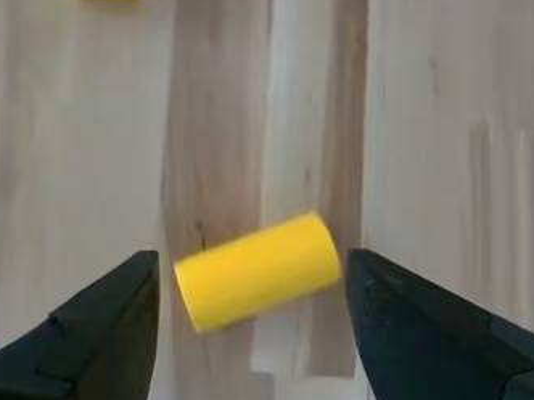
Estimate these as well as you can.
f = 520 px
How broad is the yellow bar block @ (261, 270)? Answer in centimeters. About 2.8 centimeters.
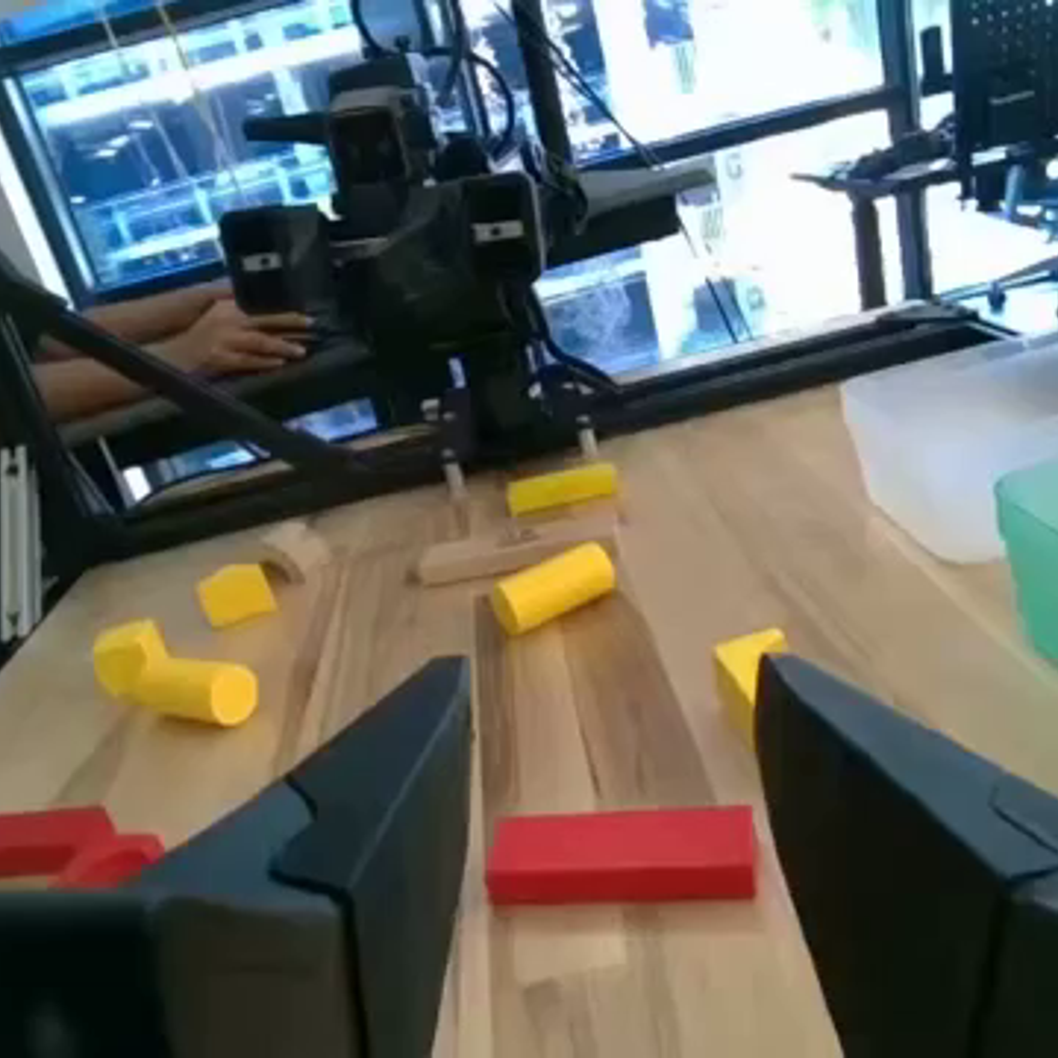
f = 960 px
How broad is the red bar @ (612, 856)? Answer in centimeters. About 3.0 centimeters.
